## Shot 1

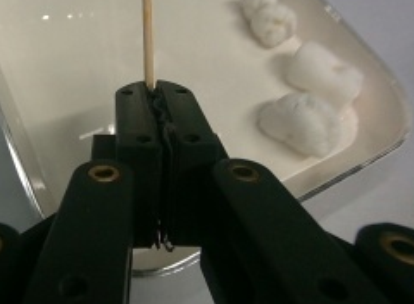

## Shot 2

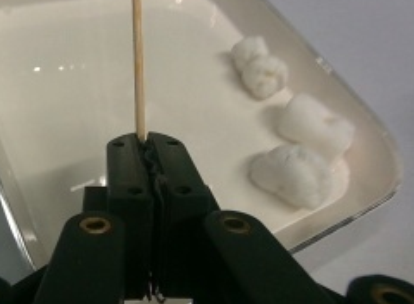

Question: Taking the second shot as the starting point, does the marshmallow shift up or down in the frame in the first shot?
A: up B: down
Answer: A

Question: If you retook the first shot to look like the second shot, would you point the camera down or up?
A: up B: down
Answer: A

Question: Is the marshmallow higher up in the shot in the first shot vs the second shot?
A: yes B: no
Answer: A

